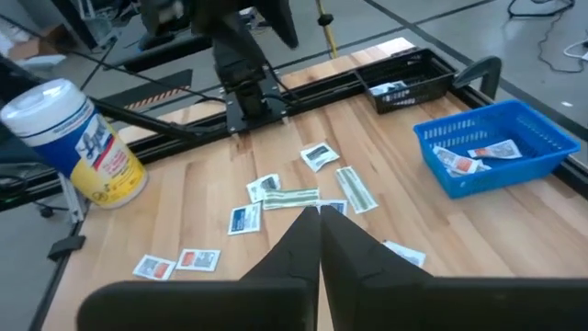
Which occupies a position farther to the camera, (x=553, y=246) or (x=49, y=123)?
(x=49, y=123)

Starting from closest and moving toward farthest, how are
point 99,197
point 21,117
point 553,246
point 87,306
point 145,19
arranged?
point 87,306, point 145,19, point 553,246, point 21,117, point 99,197

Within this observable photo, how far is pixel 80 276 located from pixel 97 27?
499.5 centimetres

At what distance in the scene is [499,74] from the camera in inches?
21.11

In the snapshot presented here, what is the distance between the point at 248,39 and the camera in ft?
0.936

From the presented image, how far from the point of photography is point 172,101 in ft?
8.874

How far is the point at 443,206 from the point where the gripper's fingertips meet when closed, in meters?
0.340

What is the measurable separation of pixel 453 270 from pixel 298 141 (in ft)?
1.067

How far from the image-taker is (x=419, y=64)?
59.2 centimetres

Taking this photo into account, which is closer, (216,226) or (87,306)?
(87,306)

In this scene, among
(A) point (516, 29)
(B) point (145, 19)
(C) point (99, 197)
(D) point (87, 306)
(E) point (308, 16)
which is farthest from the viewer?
(E) point (308, 16)

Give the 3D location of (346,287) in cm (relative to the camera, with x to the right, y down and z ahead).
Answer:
(1.3, 2.8, 7.0)

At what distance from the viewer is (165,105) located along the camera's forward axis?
2695mm

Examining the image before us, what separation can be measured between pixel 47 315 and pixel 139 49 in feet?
2.705

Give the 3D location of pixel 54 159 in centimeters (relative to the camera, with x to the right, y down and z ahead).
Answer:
(-36.0, -1.2, 44.8)

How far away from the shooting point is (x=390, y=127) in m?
0.521

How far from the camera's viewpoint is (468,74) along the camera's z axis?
517 millimetres

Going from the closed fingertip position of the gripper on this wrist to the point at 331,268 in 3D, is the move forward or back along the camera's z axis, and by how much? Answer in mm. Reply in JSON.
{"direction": "back", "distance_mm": 25}

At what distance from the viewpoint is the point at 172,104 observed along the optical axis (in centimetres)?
267.3

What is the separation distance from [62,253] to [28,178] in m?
0.287

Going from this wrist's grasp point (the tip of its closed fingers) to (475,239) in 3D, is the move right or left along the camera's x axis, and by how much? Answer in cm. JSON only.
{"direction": "right", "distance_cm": 20.8}

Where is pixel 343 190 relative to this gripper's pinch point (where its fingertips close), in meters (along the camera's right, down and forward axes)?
(0.067, 0.017, 0.338)

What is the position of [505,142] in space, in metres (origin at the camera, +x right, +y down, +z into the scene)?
(0.312, -0.035, 0.428)

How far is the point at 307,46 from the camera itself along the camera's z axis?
9.265 feet

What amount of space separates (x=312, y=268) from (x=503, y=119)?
0.485m

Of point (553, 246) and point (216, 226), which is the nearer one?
point (553, 246)
